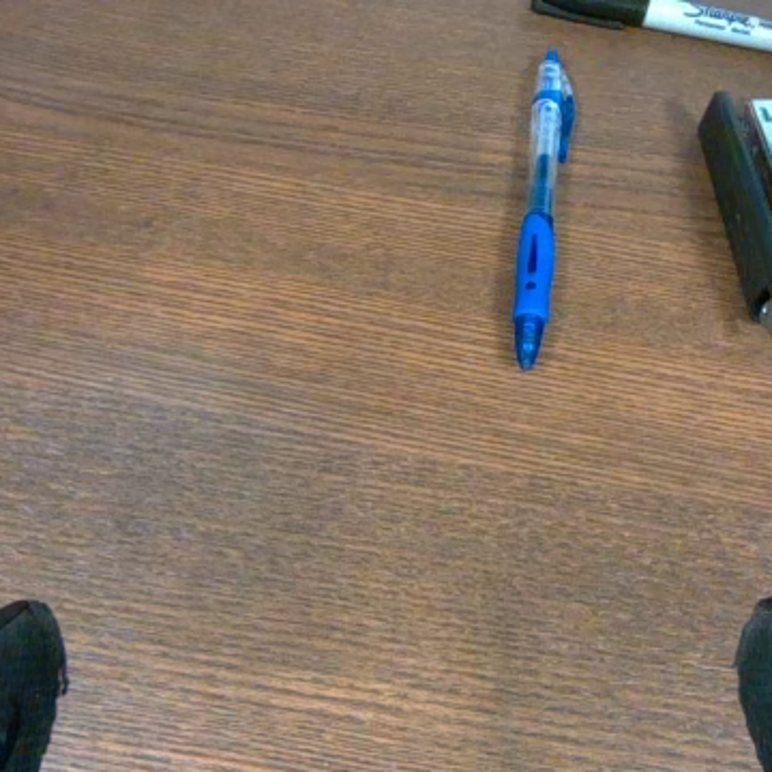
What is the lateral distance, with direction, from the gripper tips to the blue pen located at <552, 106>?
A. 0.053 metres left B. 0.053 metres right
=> B. 0.053 metres right
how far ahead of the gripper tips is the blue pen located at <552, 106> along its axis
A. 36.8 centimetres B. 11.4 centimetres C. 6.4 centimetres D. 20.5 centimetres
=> D. 20.5 centimetres
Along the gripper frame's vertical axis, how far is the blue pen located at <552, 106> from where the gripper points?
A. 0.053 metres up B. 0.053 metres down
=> A. 0.053 metres up
